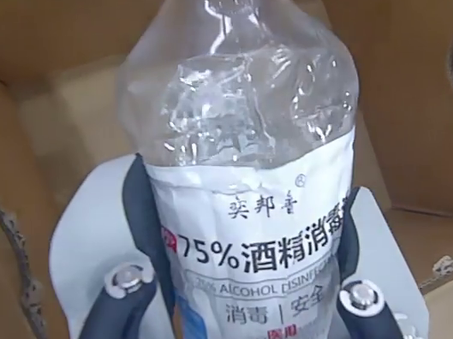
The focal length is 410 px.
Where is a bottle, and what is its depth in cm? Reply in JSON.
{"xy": [242, 83], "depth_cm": 9.4}
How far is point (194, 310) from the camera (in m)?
0.124
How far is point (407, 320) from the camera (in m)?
0.091
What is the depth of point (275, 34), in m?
0.097
